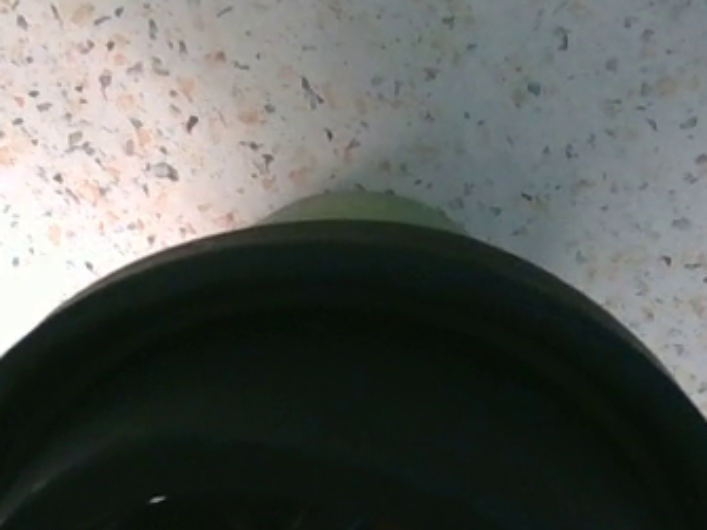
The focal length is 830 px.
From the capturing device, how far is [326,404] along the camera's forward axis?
6.3 centimetres

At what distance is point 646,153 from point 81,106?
119mm

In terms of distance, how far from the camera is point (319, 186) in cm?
18.0

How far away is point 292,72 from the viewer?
0.571ft

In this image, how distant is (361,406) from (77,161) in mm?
136

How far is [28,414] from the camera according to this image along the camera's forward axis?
77 mm

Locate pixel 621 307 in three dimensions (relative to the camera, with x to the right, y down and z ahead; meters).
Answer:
(0.058, 0.010, 0.184)

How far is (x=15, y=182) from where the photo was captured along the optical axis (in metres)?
0.182

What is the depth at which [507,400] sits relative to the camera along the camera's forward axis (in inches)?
2.68

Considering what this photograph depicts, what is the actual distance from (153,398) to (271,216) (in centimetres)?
11.0

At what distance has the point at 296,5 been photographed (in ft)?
0.560

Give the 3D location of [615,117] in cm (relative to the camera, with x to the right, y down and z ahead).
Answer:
(5.3, -3.0, 17.4)

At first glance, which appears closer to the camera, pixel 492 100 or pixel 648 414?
pixel 648 414

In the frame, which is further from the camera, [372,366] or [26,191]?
[26,191]

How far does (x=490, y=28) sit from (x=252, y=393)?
0.125m

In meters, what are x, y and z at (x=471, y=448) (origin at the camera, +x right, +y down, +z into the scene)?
(0.009, 0.014, 0.062)

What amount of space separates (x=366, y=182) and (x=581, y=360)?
111mm

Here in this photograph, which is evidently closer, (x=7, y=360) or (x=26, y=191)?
(x=7, y=360)

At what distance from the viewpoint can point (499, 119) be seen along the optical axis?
17.5 cm

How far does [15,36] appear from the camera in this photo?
174 mm

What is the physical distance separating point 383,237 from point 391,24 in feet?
0.357
